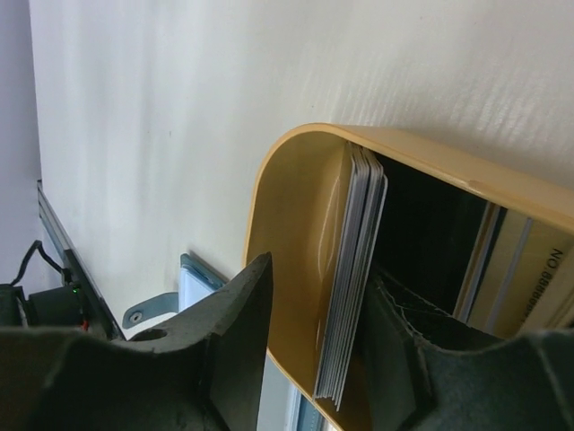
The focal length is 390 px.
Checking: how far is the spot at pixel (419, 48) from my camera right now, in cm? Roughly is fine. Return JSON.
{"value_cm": 14}
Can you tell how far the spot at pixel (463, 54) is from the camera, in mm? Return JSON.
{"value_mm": 128}
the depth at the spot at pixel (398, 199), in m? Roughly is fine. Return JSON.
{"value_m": 0.13}
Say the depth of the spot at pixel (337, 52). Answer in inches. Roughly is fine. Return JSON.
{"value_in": 7}
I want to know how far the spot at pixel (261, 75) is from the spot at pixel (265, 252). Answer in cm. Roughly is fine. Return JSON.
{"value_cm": 11}
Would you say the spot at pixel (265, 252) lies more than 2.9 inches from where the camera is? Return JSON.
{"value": true}
